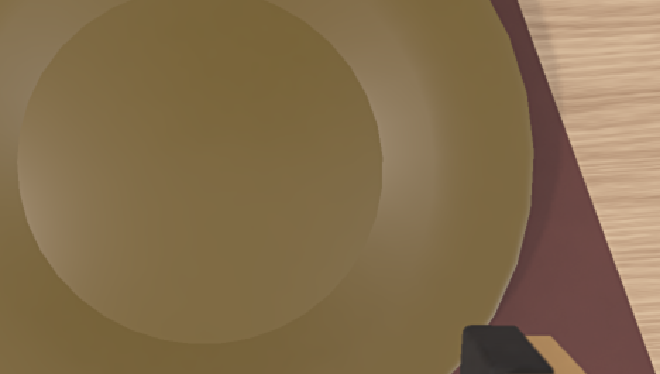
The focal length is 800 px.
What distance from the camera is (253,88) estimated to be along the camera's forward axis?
30.2cm

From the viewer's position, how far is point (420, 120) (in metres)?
0.305

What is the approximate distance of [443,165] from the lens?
308mm

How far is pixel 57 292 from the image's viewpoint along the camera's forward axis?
1.031 ft

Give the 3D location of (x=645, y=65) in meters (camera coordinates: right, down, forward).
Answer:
(0.120, -0.047, 0.316)

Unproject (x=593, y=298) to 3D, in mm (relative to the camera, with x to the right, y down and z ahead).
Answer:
(106, 45, 339)

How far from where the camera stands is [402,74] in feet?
0.985

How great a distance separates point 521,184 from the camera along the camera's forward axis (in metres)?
0.302

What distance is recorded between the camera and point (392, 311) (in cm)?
32.1

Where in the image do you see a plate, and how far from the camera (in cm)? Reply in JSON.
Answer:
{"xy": [196, 154], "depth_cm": 30.6}

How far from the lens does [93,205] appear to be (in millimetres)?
308
